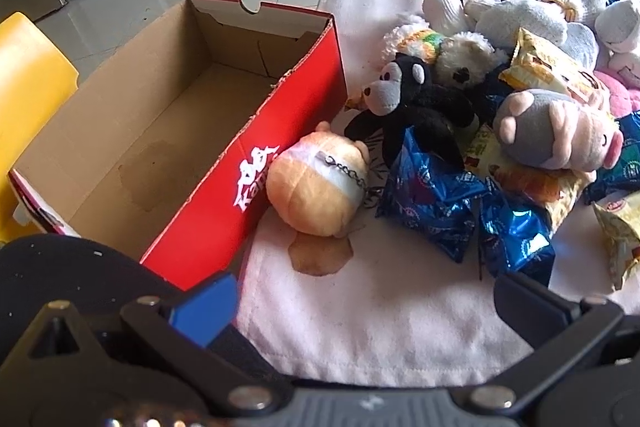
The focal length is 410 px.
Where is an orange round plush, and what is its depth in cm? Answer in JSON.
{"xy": [317, 181], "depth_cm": 34.0}
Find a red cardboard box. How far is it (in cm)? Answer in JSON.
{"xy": [154, 159], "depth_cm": 44.3}
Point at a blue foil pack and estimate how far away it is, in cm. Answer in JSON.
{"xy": [639, 169], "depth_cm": 31.4}
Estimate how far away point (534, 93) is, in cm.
29.0
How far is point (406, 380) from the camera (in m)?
0.30
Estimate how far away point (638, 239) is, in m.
0.29
